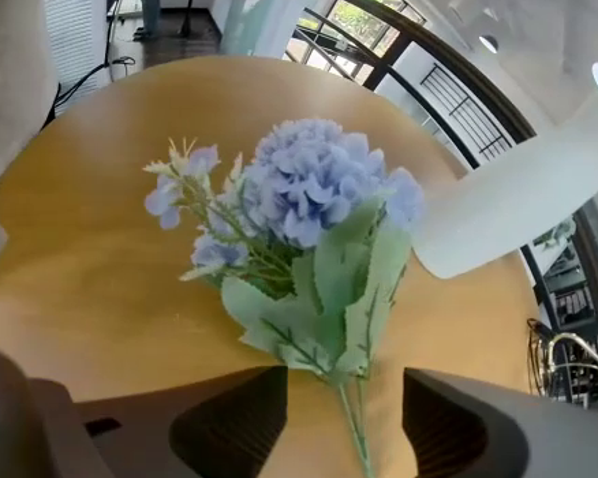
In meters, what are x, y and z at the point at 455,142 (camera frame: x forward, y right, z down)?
(0.569, 0.521, -0.361)

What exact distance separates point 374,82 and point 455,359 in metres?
1.019

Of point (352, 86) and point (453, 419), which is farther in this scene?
point (352, 86)

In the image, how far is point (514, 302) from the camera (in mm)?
222

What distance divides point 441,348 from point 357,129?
0.282 metres

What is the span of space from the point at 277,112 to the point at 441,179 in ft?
0.901

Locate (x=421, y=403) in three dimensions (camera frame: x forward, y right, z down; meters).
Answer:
(0.052, 0.043, 0.060)

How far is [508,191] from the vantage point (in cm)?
11.5

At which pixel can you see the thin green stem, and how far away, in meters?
(357, 434), 0.086 meters

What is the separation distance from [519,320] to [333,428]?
37.5 centimetres

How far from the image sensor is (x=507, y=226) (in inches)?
4.57

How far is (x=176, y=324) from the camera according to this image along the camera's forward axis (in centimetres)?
9.6

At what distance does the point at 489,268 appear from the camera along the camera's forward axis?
0.743 feet

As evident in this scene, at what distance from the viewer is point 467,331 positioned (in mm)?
155

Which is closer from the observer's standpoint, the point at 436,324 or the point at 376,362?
the point at 376,362

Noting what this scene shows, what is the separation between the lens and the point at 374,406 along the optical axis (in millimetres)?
98

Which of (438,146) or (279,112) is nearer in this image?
(279,112)

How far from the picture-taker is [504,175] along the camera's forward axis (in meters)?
0.118

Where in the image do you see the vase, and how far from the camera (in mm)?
[529,204], 100 mm

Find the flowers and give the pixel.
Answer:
(303, 217)
